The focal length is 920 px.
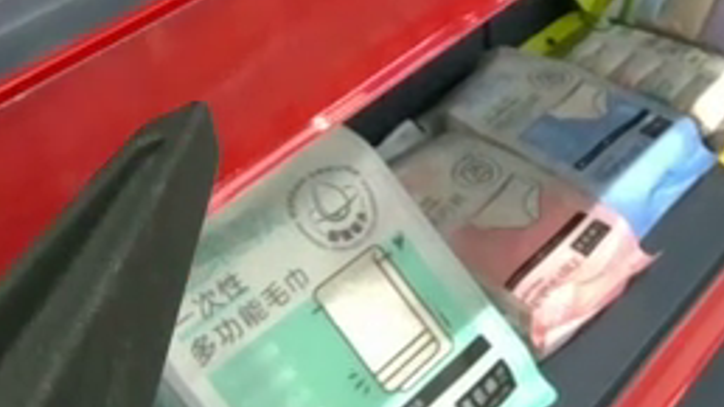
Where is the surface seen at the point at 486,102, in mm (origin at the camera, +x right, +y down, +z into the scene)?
(102, -81, 727)

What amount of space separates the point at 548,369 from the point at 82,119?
46.7 centimetres

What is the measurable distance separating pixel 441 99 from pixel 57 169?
1.985 feet

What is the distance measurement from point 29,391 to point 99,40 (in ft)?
0.310

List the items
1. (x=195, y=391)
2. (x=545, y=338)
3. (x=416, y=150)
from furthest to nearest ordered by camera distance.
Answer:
1. (x=416, y=150)
2. (x=545, y=338)
3. (x=195, y=391)

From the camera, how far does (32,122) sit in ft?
0.534

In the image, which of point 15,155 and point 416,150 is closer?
point 15,155

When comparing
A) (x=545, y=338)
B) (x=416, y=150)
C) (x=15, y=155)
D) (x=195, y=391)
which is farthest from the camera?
(x=416, y=150)

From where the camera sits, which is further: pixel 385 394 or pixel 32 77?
pixel 385 394

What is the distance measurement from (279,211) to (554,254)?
192 mm

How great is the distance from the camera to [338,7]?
0.637 feet

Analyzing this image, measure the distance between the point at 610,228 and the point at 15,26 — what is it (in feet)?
1.687

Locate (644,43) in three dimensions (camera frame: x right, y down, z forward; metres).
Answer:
(0.244, -0.138, 0.762)

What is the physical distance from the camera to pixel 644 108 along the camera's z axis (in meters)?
0.692

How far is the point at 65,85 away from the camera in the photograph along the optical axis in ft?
0.542

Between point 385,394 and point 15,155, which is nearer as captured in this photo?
point 15,155

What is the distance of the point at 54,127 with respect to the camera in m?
0.165

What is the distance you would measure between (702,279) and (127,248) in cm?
59.4

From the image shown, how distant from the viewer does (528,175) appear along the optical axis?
0.656 metres

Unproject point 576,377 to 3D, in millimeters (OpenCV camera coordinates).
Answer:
(140, 113, 585)

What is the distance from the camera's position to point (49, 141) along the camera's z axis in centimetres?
16.5

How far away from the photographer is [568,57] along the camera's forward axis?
2.516 feet

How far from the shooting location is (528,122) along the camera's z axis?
69.5 cm
